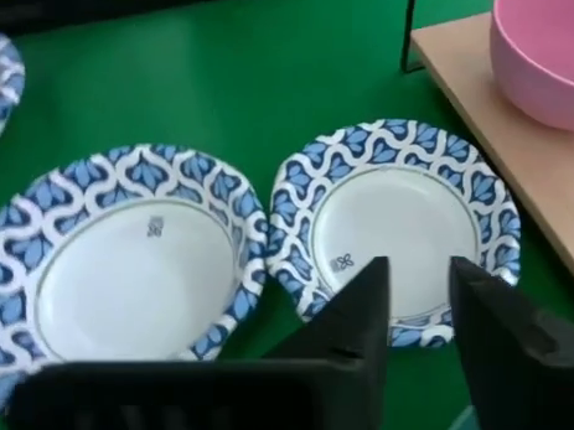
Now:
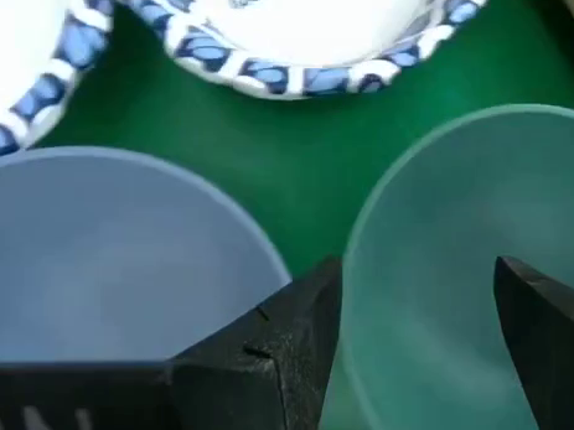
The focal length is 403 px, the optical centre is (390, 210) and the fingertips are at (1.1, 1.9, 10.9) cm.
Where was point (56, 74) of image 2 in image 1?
[222, 325]
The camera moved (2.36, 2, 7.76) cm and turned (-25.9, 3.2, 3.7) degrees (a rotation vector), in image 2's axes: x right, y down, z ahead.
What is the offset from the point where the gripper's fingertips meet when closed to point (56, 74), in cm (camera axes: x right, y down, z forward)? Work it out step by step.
Same point in image 1: (222, 325)
Lens distortion: small
Without the rotation = (222, 325) rotated by (25.9, -3.2, -3.7) degrees = (202, 151)
Disparity in x = 202 - 56 = 146 px
Pixels from centre = 202 - 390 = -188 px
Depth = (focal length × move right - pixels from centre × move ahead) / disparity = (403 × 2.36 - (-188) × 7.76) / 146 = (951.08 - (-1458.88)) / 146 = 2409.96 / 146 = 16.5 cm
Right of the camera ≈ -13.9 cm
Down from the camera ≈ -5.7 cm
Offset = (right, down, depth) - fingertips = (-13.9, -5.7, 16.5) - (1.1, 1.9, 10.9) = (-15.0, -7.6, 5.6) cm
Would the fingertips close on that exact spot? no
